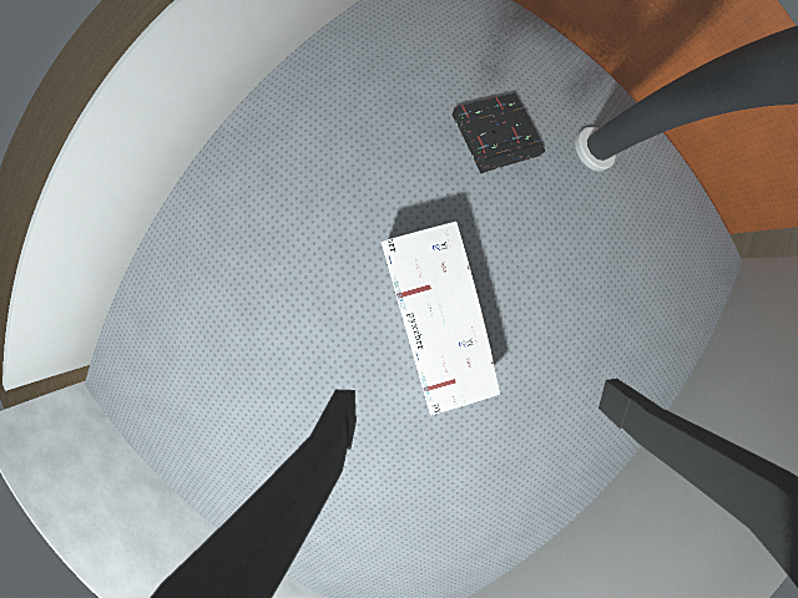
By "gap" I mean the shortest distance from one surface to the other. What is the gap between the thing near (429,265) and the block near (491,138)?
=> 12.1 cm
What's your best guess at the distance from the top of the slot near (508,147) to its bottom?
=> 0.5 cm
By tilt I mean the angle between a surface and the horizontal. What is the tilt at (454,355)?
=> 0 deg
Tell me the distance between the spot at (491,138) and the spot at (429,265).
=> 25.9 cm
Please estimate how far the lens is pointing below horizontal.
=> 86 deg
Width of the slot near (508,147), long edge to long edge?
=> 2.0 cm
